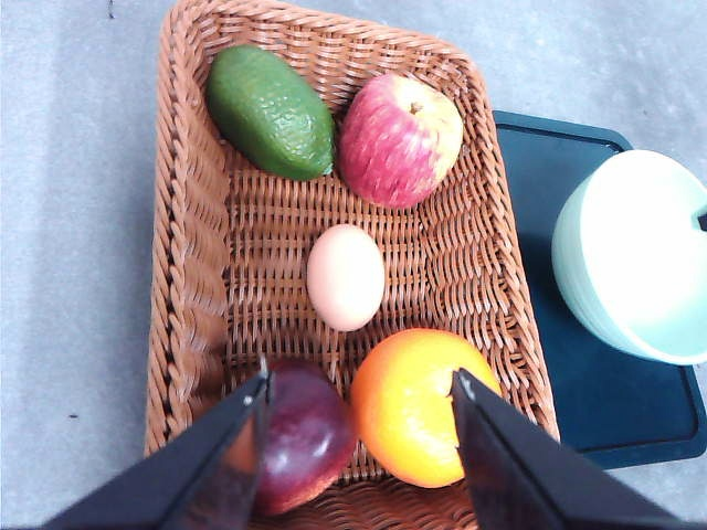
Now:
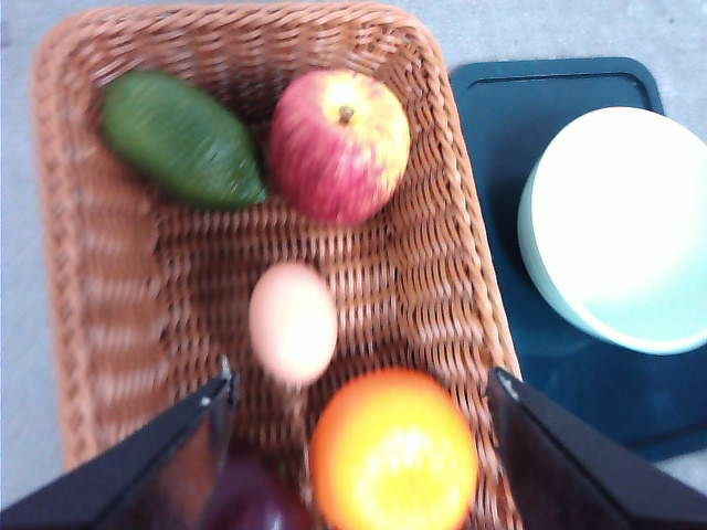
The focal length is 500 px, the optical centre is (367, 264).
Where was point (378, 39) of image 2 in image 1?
[434, 66]
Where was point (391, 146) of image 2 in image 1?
[451, 137]
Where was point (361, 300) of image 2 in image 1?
[396, 279]
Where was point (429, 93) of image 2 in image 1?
[473, 112]
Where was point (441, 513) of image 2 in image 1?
hidden
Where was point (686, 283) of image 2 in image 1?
[663, 308]
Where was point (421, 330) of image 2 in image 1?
[447, 308]
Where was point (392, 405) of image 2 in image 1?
[437, 347]
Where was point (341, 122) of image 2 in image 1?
[412, 112]
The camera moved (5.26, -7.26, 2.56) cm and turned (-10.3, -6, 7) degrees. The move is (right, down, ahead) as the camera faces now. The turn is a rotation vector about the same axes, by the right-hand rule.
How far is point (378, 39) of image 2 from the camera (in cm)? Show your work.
Same point in image 1: (434, 66)
Lens distortion: small
With the camera's turn undone = (434, 66) rotated by (10.3, 6, -7) degrees = (464, -63)
Parallax in y = -63 - 39 = -102 px
Pixels from centre = -63 - 264 = -327 px
Depth = (focal length * move down - pixels from centre * move ahead) / parallax = (500 * (-7.26) - (-327) * 2.56) / (-102) = (-3630 - (-837.12)) / (-102) = -2792.88 / (-102) = 27.4 cm
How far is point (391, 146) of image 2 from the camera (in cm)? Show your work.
Same point in image 1: (451, 137)
Lens distortion: small
With the camera's turn undone = (451, 137) rotated by (10.3, 6, -7) degrees = (490, 18)
Parallax in y = 18 - 146 = -128 px
Pixels from centre = 18 - 264 = -246 px
Depth = (focal length * move down - pixels from centre * move ahead) / parallax = (500 * (-7.26) - (-246) * 2.56) / (-128) = (-3630 - (-629.76)) / (-128) = -3000.24 / (-128) = 23.4 cm
